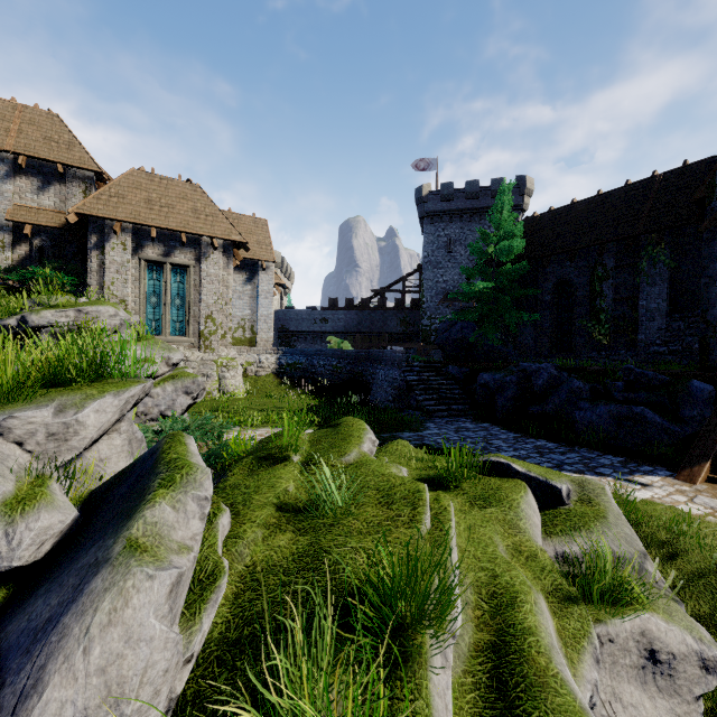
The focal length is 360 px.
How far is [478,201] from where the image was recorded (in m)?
37.2

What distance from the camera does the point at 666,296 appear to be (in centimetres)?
1505

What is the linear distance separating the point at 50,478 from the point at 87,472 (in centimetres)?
78

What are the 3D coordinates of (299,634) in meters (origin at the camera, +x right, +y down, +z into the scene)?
(-0.35, 1.64, 2.13)

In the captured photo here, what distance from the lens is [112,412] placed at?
442cm

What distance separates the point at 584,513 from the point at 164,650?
5.40 meters

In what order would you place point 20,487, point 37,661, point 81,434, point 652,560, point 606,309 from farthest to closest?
point 606,309
point 652,560
point 81,434
point 20,487
point 37,661

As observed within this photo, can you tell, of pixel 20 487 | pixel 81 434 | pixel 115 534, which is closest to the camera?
pixel 115 534

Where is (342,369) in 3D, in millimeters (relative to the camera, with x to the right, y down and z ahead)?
(-868, 569, 19156)

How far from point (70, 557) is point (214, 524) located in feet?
3.73

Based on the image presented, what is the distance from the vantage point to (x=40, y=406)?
390 centimetres

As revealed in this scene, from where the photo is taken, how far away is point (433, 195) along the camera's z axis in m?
38.4

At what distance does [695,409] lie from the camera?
905cm

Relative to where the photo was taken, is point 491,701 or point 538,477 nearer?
point 491,701

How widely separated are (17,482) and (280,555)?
260 cm

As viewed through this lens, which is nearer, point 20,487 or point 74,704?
point 74,704

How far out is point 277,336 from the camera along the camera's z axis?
4306cm

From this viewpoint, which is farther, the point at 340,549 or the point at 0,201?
the point at 0,201

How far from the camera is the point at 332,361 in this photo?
1952cm

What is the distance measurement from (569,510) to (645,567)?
3.29 feet

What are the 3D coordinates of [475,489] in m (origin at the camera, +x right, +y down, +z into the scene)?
(1.76, 1.96, 5.39)

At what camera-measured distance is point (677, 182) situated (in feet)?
51.6

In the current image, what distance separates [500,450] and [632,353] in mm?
11339
